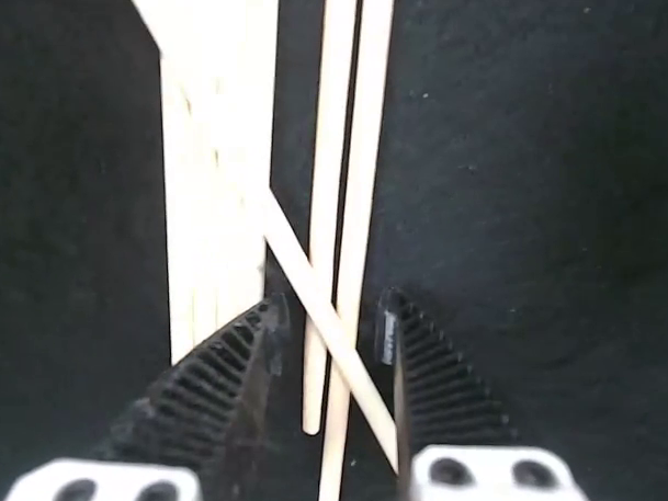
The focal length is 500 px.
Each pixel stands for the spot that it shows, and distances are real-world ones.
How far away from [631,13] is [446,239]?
6.2 cm

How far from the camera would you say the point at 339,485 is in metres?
0.148

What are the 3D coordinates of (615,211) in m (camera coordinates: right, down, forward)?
(0.068, -0.010, 0.122)

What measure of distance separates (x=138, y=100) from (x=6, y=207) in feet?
0.139

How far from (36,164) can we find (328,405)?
0.310ft

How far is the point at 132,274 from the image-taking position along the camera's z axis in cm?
12.4

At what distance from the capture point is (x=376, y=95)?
0.110m

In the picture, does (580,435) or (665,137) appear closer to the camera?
(665,137)

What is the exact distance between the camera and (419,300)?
0.424ft

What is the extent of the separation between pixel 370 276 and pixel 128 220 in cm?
6.0

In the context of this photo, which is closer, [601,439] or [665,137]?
[665,137]

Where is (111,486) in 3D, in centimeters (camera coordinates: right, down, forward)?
(-3.3, 3.4, 7.3)

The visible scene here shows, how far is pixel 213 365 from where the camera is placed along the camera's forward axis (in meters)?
0.102

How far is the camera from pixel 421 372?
0.326 ft

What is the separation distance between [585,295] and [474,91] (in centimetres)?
6.1

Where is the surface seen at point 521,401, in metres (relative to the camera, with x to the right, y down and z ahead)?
(0.053, 0.043, 0.142)

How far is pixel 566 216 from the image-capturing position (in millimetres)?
122

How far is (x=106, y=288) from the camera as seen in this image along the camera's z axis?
0.411 ft

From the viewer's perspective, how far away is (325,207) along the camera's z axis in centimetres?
11.8

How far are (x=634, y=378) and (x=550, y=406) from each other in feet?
0.078
